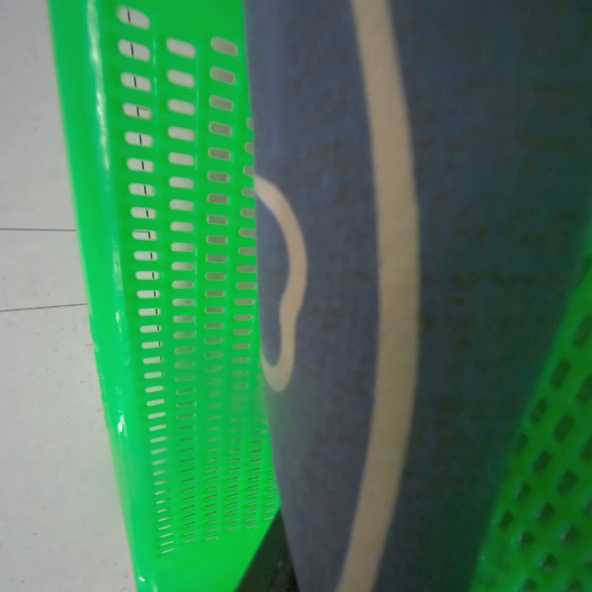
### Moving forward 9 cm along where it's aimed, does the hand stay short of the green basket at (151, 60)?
No.

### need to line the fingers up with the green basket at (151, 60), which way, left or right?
left

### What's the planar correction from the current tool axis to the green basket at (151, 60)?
5.9 cm to the left / 10.5 cm up.

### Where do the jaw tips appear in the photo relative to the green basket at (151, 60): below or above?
Below.

